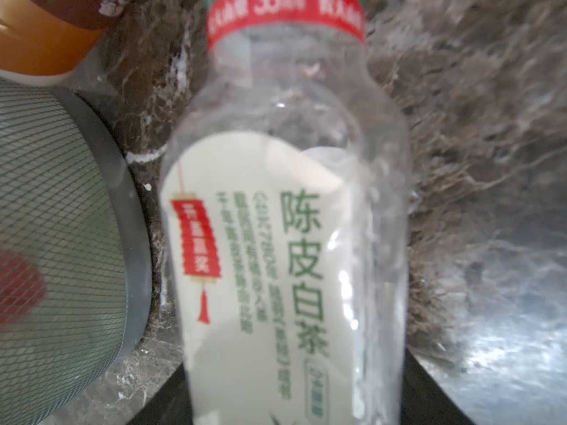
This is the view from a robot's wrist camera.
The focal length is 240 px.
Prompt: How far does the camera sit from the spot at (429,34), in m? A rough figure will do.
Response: About 0.08 m.

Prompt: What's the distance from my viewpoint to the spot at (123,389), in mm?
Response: About 216 mm.

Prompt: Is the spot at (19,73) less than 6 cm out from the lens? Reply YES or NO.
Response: NO.

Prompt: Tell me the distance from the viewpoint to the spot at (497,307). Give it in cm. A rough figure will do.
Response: About 8 cm.

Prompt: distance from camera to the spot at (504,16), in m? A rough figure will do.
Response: About 0.07 m.

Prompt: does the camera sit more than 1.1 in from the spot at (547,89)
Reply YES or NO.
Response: YES.

